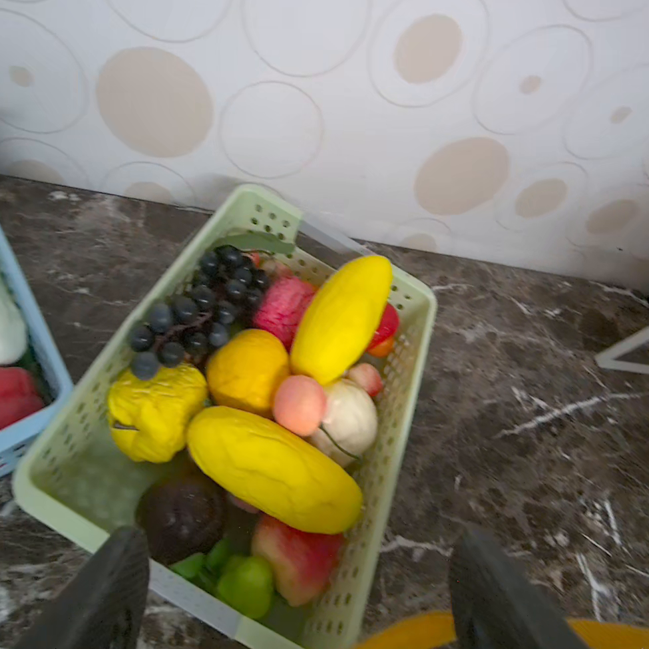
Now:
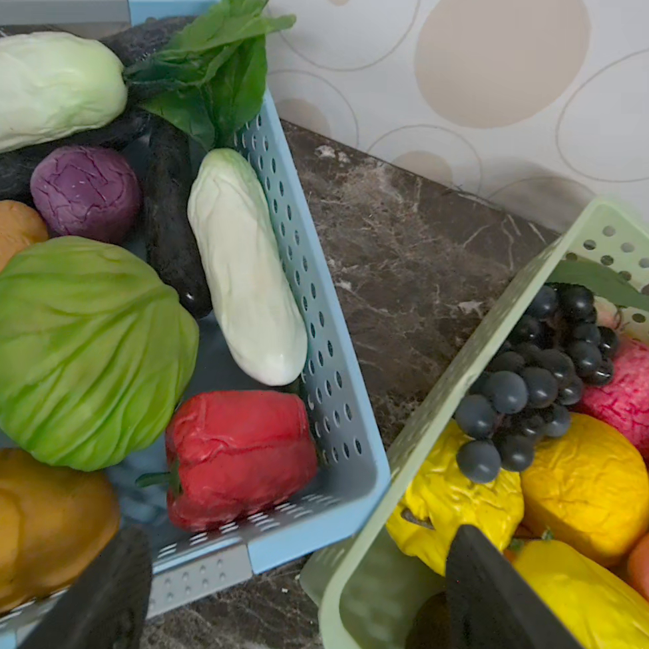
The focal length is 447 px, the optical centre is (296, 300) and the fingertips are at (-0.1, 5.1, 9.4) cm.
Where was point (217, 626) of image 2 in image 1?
out of view
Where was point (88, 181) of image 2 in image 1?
out of view
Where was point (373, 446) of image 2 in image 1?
[60, 377]
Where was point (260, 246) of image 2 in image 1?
out of view
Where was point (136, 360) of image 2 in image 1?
out of view
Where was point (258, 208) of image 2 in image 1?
out of view
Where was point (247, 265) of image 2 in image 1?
out of view
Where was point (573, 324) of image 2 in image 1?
[232, 271]
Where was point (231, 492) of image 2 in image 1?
out of view
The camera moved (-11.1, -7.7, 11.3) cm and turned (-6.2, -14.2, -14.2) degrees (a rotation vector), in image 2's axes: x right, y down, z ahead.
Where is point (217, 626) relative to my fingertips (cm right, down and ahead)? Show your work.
Same point in image 1: out of view, so can't triangulate
Estimated depth ≈ 22.7 cm
Right of the camera ≈ -4.0 cm
Down from the camera ≈ 15.5 cm
Offset = (right, down, depth) - fingertips = (-4.0, 15.5, 22.7) - (-0.1, 5.1, 9.4) = (-3.9, 10.4, 13.3) cm
Between the fingers? no
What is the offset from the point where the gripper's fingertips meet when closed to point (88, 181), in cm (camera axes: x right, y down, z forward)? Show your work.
Same point in image 1: out of view, so can't triangulate
Estimated depth ≈ 24.6 cm
Right of the camera ≈ -11.5 cm
Down from the camera ≈ -6.1 cm
Offset = (right, down, depth) - fingertips = (-11.5, -6.1, 24.6) - (-0.1, 5.1, 9.4) = (-11.4, -11.2, 15.2) cm
Between the fingers? no
